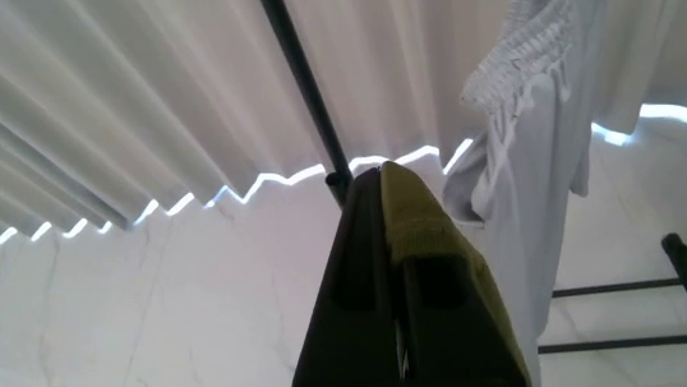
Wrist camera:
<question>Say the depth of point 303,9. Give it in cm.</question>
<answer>107.4 cm</answer>
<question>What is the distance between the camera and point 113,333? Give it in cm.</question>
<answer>143.3 cm</answer>
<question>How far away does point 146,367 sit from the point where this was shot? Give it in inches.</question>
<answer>52.1 in</answer>
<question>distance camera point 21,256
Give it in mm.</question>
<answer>1804 mm</answer>
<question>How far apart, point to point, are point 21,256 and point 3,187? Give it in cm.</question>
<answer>38.9 cm</answer>
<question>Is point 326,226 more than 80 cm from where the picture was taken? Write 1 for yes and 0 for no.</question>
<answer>1</answer>
